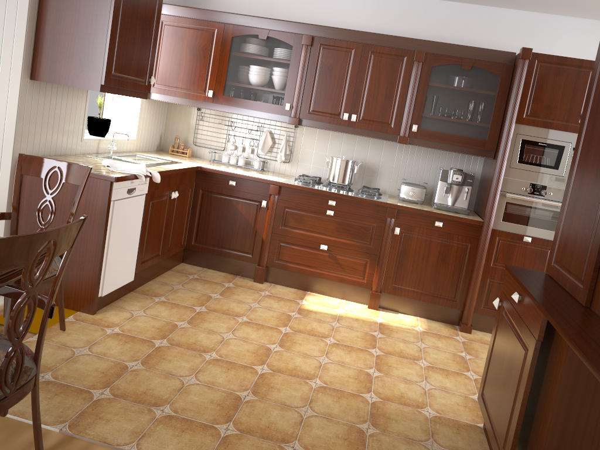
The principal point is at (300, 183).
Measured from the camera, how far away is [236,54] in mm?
4080

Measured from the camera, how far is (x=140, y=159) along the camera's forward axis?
13.2 ft

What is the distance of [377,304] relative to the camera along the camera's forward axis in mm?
3866

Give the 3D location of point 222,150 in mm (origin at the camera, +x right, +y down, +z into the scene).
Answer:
(-694, -297, 4630)

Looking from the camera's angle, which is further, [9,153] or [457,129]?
[457,129]

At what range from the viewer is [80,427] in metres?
1.97

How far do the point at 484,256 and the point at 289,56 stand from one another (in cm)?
207

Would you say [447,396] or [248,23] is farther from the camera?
[248,23]

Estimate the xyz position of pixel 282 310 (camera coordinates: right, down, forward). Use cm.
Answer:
(-12, 87, 353)

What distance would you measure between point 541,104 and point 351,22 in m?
1.66

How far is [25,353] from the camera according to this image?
1.36 meters

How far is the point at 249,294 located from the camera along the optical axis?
12.3 feet

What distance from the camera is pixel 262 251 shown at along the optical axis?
4018 mm

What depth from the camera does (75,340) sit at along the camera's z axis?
2.63 meters

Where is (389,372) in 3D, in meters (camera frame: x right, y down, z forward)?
(0.50, 1.05, 2.88)

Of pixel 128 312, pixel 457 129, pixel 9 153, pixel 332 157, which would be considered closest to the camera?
pixel 9 153

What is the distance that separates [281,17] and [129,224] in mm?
2297

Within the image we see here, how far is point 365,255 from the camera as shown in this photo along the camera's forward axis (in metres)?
3.90

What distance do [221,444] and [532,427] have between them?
116 cm

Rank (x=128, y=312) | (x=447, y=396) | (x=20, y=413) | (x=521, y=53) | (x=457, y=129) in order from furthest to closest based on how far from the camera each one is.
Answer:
(x=457, y=129), (x=521, y=53), (x=128, y=312), (x=447, y=396), (x=20, y=413)

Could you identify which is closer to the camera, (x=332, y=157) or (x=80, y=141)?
(x=80, y=141)

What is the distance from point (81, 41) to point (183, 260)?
197 cm

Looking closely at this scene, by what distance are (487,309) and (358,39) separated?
7.26ft
